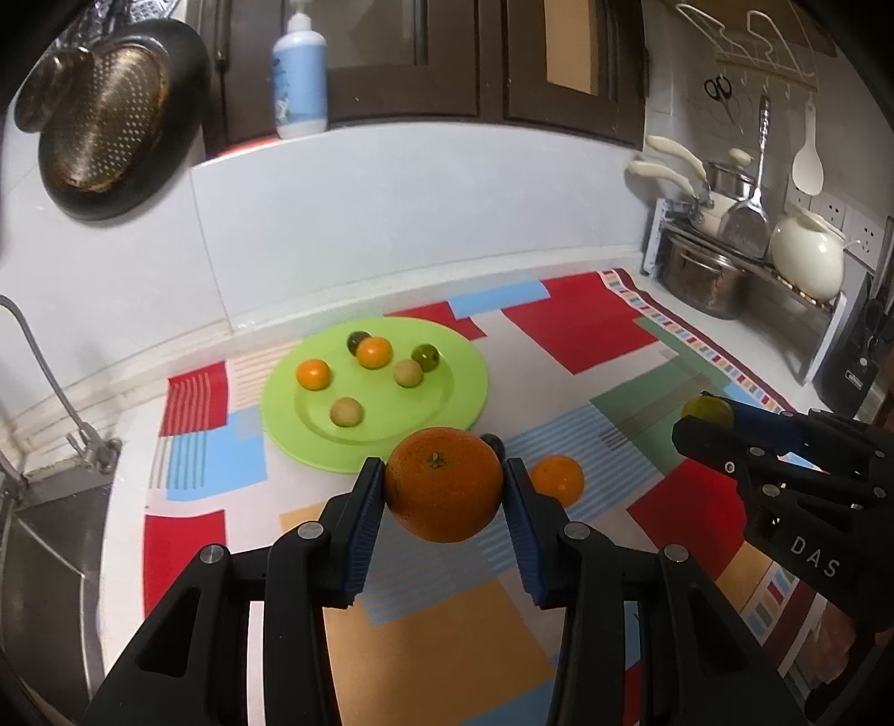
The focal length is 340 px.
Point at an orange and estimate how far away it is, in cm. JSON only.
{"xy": [442, 474], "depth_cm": 9.7}
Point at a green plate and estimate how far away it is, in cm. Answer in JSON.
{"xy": [451, 394], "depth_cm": 31.3}
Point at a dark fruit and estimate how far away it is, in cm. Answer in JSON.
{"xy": [355, 336], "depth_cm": 35.6}
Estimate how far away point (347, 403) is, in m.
0.282
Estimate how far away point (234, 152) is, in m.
0.246
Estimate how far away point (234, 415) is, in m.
0.304
